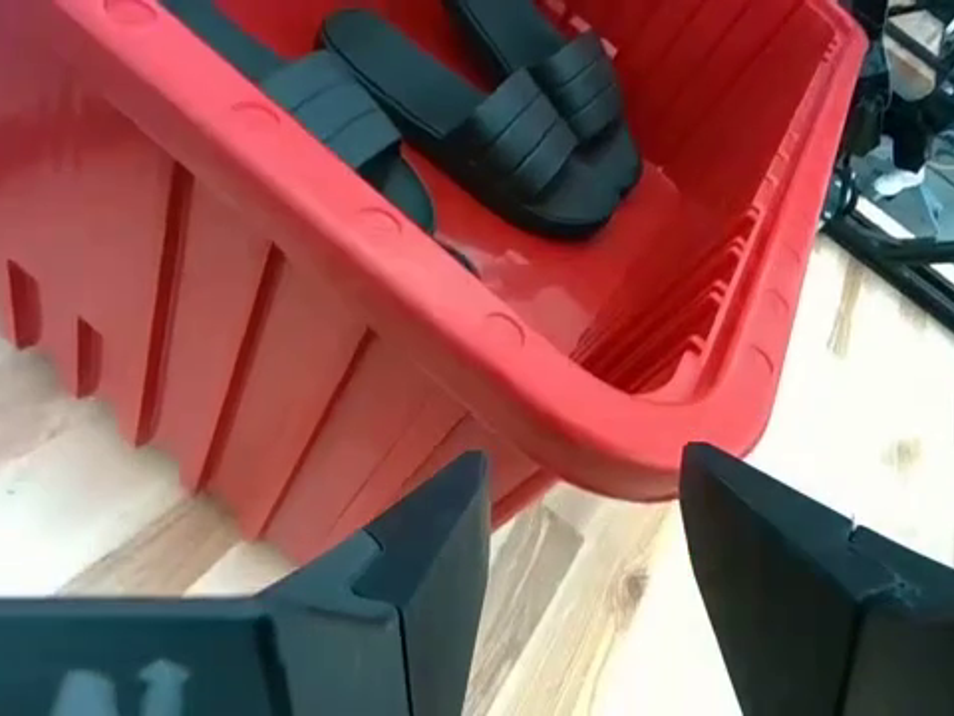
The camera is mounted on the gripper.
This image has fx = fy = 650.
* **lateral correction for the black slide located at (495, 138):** Left.
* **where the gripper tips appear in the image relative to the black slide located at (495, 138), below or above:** Below.
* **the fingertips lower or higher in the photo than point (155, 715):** Higher.
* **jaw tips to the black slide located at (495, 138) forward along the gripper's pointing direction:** 38.9 cm.
